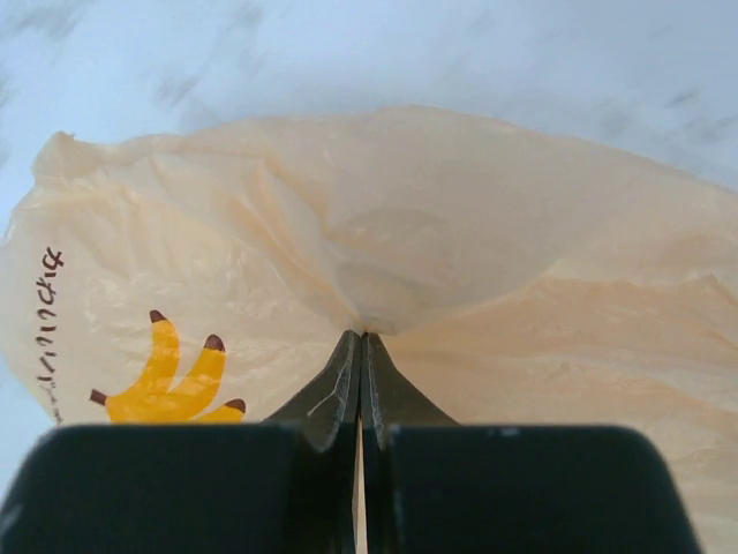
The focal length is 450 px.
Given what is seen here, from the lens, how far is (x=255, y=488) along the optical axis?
3.1 cm

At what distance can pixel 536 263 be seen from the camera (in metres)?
0.189

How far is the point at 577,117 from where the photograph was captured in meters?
0.197

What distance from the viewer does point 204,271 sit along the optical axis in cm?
18.4

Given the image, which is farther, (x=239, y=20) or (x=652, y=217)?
(x=239, y=20)

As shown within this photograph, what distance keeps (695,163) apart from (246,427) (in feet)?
0.701

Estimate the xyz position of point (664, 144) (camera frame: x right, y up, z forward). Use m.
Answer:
(0.124, 0.055, 0.186)

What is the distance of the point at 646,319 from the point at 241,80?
238 mm

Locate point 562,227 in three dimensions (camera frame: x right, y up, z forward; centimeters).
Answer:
(8.1, 2.1, 18.6)

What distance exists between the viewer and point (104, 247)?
0.595 ft

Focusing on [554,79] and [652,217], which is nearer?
[652,217]

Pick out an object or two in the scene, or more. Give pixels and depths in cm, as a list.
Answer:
- plastic bag (404, 219): 19.9 cm

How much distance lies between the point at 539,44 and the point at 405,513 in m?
0.225

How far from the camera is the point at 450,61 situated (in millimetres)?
217

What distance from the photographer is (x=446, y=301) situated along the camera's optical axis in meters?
0.195

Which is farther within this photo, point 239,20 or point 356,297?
point 239,20

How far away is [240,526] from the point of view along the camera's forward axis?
0.029 meters

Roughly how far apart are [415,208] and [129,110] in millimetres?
206
